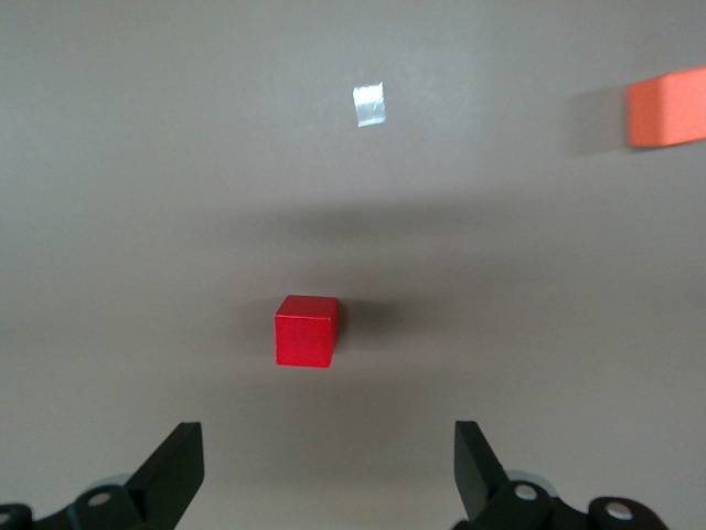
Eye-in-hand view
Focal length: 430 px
Q1. How much left-right adjustment before the fingers are lined up with the block located at (306, 331)? I need it in cm.
A1. left 3.3cm

Q2. Forward distance along the gripper's pointing direction, fingertips to the block located at (306, 331)? I need it in cm.
A2. around 20.4cm

